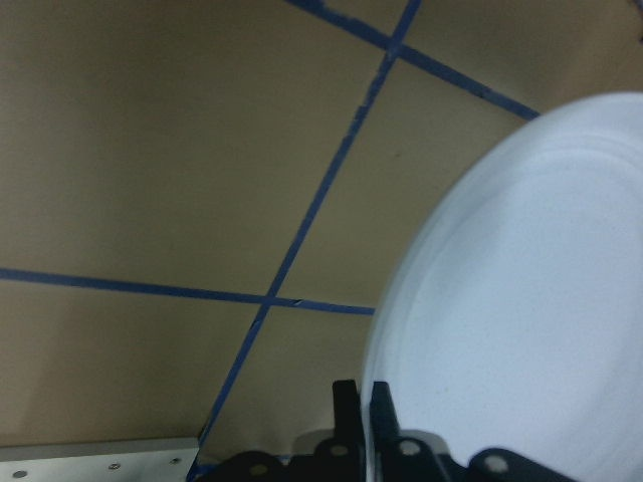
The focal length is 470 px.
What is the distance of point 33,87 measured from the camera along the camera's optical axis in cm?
27.6

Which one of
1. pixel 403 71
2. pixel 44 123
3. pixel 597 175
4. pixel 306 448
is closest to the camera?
pixel 306 448

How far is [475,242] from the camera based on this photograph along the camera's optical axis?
0.188 m

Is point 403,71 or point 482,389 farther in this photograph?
point 403,71

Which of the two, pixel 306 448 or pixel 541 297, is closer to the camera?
pixel 306 448

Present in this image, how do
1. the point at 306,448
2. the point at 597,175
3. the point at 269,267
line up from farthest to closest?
the point at 269,267 > the point at 597,175 > the point at 306,448

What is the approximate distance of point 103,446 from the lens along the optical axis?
0.453 m

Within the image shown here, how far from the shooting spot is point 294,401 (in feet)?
1.804

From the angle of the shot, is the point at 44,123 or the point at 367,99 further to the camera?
the point at 367,99

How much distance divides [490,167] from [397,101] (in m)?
0.220

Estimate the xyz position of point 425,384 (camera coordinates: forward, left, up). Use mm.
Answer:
(191, -39, -59)

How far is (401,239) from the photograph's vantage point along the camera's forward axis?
0.466 metres

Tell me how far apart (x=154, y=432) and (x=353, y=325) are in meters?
0.237

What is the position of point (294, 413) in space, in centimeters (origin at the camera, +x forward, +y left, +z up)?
(56.3, 4.2, -20.8)

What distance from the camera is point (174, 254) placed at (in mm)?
377

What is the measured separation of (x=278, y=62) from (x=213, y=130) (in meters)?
0.065

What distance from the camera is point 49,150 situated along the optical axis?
0.299 meters

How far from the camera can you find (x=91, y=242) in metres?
0.345

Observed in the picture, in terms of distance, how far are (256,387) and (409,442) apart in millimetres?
420

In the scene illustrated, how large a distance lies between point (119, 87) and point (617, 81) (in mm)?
443

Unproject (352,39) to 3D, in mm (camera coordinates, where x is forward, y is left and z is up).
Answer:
(332, -16, 141)

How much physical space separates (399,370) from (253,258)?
24.6cm

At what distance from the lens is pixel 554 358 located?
206mm
